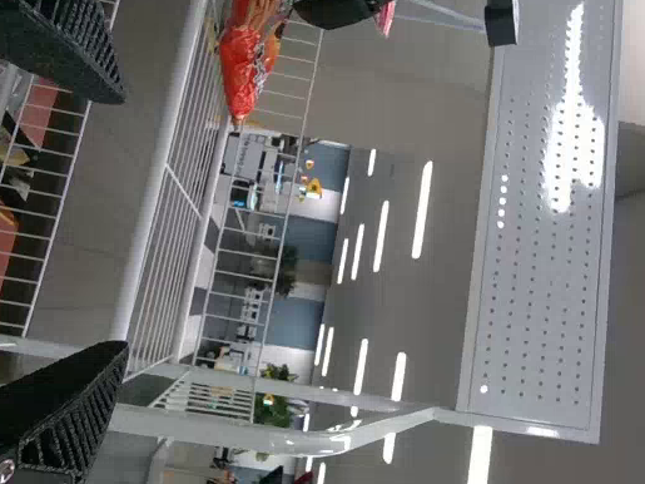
- So how far away from us is the spot at pixel [314, 90] in this picture, in meters? Digits only.
= 1.97
- Which is farther away in this picture, the spot at pixel [471, 123] or the spot at pixel [628, 257]?
= spot at pixel [628, 257]
- Tell me the distance between the camera and the spot at pixel [422, 411]. Measure in meters. Digits only.
= 0.56
- i need the depth for the spot at pixel [641, 452]
Measure in meters. Digits only.
= 2.19
